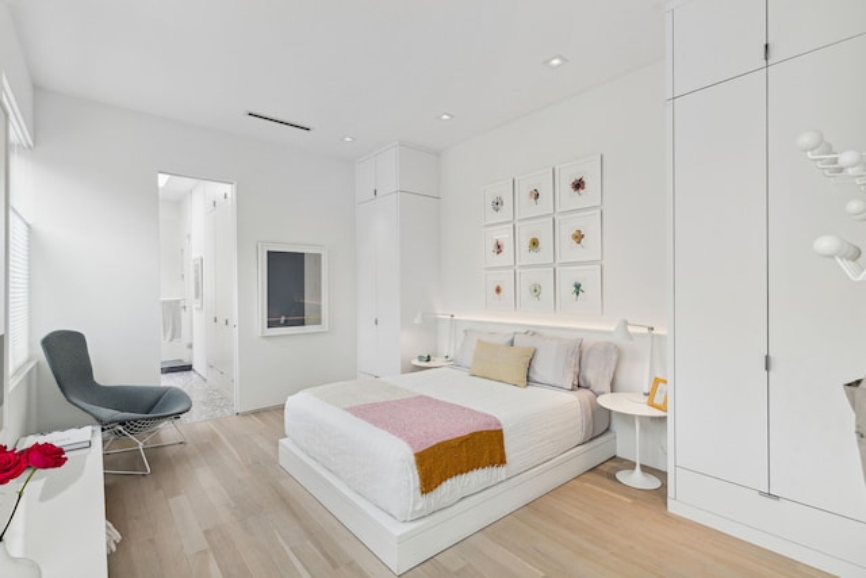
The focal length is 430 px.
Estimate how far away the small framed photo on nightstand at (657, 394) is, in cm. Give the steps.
Edge pixels: (658, 376), (657, 409)
Physical size ≈ 22.5 cm
Size in the image = sqrt((658 - 657)^2 + (409 - 376)^2) = 33 px
Depth = focal length * physical size / size in the image = 430 * 22.5 / 33 = 293.2 cm
